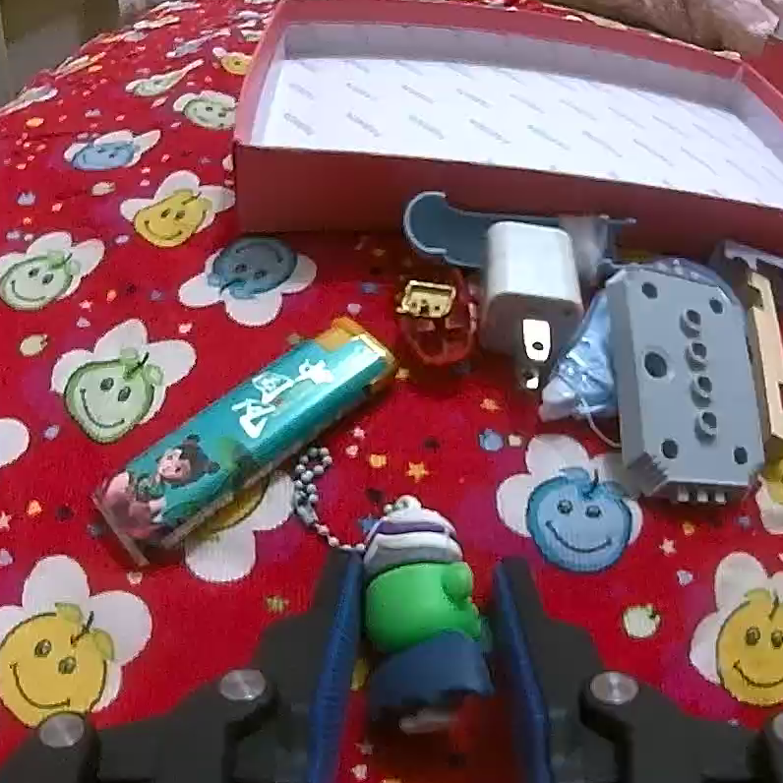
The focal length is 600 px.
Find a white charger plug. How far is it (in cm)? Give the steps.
Pixel: (533, 307)
Edges: (483, 303), (582, 307)
Size in pixels = √((582 - 483)² + (307 - 303)²) = 99 px
True size ≈ 2.6 cm
Depth = focal length × true size / size in pixels = 600 × 2.6 / 99 = 15.8 cm
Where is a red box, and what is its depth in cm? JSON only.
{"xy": [303, 124], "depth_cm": 22.7}
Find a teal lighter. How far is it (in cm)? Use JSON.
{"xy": [243, 435], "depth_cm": 13.3}
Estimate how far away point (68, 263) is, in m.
0.169
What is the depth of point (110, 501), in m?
0.120
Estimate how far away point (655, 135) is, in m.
0.264
